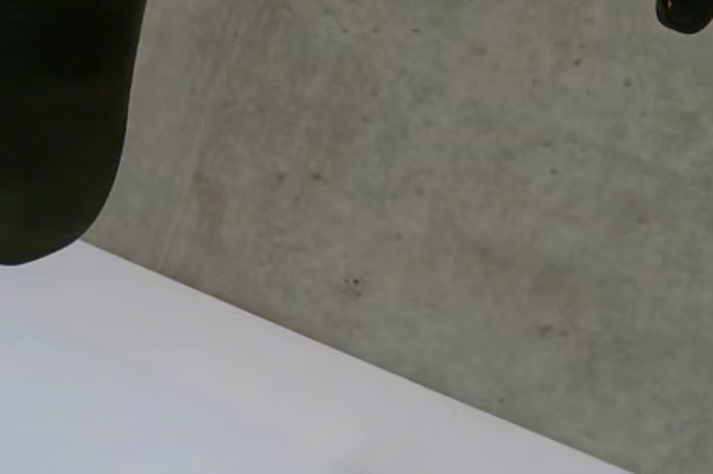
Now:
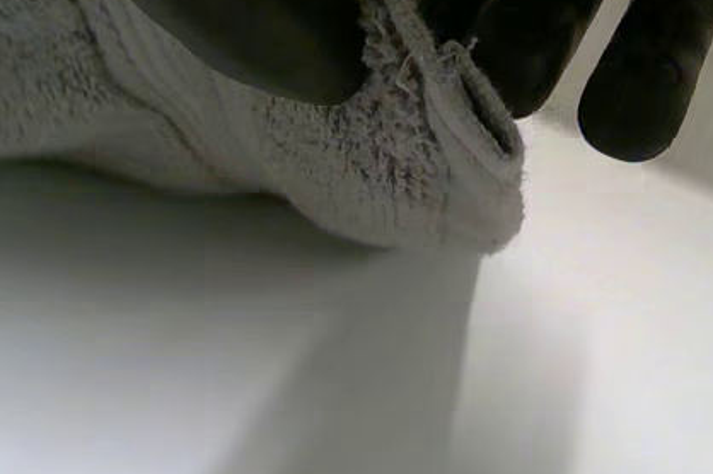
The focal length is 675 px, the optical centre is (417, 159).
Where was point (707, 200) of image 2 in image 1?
[560, 459]
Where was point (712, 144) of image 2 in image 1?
[562, 403]
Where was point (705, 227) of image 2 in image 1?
out of view
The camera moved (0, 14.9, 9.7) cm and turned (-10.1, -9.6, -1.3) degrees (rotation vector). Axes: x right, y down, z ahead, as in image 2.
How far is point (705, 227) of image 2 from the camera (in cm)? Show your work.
Match in image 1: out of view, so can't triangulate
Depth ≈ 52.5 cm
